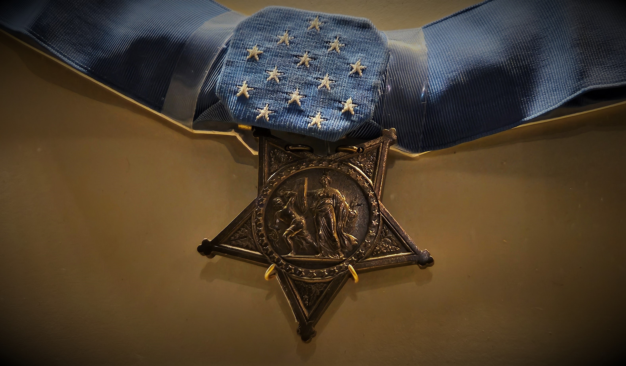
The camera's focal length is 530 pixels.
range to the bronze star-shaped medal near <318, 222>:
4.6 inches
the circular medallion center span across:
0.9 inches
